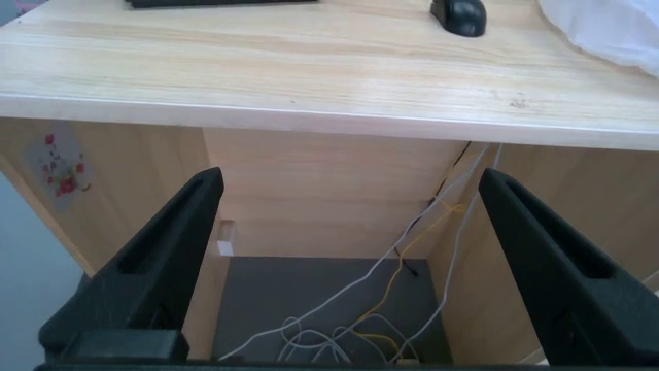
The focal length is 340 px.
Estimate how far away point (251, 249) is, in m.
1.183
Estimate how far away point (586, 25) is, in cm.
36.5
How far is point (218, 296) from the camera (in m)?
1.064
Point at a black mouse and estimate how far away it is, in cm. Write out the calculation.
Pixel: (460, 14)
Endpoints: (438, 18), (486, 18)
Apparent size = 486 - 438 = 48 px
True size ≈ 5.3 cm
Depth = focal length × true size / apparent size = 340 × 5.3 / 48 = 37.5 cm
